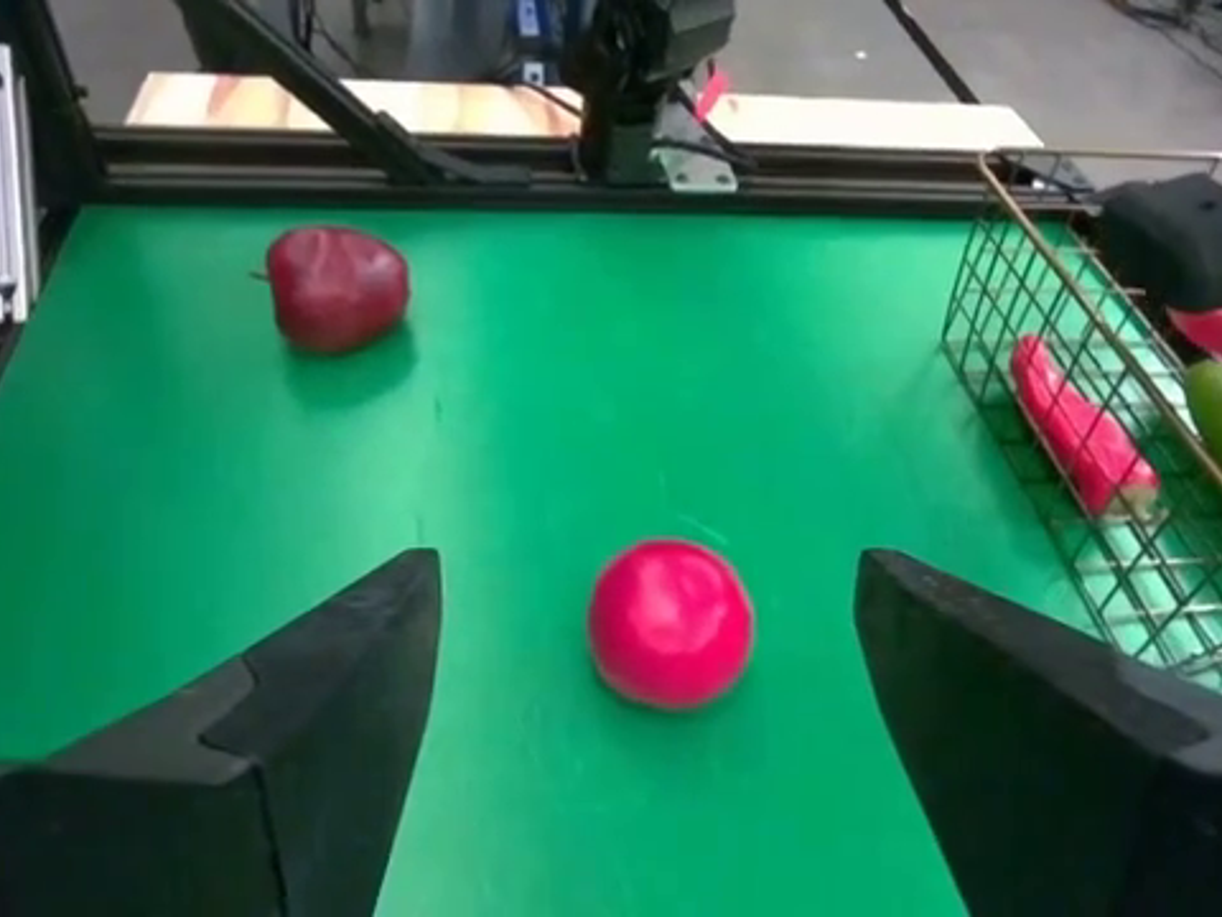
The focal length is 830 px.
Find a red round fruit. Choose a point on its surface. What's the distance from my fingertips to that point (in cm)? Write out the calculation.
Where the fingertips would meet: pixel (676, 599), depth ~ 10.9 cm
Red round fruit: pixel (670, 620), depth ~ 32.6 cm
Ahead = object depth - fingertip depth = 32.6 - 10.9 = 21.7 cm
Right of the fingertips ~ 1.9 cm
Down from the fingertips ~ 4.5 cm
Straight-line distance = sqrt(ahead**2 + right**2 + down**2) = sqrt(21.7**2 + 1.9**2 + 4.5**2) = 22.2 cm
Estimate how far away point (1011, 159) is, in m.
0.654
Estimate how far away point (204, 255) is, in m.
0.523
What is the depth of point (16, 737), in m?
0.323
